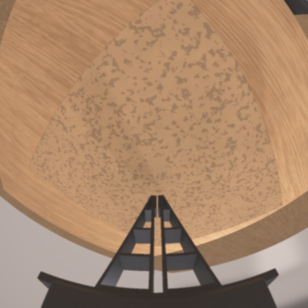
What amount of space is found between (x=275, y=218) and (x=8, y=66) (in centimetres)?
295.1

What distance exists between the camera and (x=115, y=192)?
0.16 m

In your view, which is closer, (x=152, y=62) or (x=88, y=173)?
(x=152, y=62)

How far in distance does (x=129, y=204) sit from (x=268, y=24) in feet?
0.90

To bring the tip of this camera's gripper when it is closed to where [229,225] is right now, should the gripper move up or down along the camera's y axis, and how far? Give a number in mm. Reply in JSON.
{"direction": "down", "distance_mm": 56}

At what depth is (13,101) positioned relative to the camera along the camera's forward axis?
0.20 metres

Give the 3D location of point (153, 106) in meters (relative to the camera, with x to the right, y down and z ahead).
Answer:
(0.000, -0.030, 0.097)

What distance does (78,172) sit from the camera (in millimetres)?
145

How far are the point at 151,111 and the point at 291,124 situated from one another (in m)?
0.23

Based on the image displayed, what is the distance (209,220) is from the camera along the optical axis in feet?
0.59

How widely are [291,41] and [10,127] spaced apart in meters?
0.51

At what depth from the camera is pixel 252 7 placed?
9.5 centimetres

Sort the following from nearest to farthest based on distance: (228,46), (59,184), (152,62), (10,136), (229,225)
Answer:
(152,62) → (228,46) → (59,184) → (229,225) → (10,136)

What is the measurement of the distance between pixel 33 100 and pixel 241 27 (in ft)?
1.03

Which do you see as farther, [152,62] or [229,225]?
[229,225]

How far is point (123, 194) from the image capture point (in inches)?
6.23

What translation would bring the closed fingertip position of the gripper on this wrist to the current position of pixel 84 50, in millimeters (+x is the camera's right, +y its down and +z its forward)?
(-90, -172, 6)

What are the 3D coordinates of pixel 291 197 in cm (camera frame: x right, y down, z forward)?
(35.8, 11.4, 28.8)

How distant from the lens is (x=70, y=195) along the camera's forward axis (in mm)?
177

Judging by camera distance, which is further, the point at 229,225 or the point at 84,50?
the point at 229,225

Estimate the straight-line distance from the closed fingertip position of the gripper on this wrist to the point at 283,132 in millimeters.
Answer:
223

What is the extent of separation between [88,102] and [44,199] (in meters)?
0.46

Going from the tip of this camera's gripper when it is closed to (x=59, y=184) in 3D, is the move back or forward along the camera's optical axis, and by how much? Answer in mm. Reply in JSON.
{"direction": "forward", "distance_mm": 20}

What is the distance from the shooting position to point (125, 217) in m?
0.19

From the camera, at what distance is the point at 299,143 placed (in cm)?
19.4

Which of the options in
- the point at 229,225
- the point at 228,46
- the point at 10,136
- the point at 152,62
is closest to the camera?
the point at 152,62

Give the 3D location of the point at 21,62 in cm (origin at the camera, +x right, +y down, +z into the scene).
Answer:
(-20.9, -14.5, 15.3)
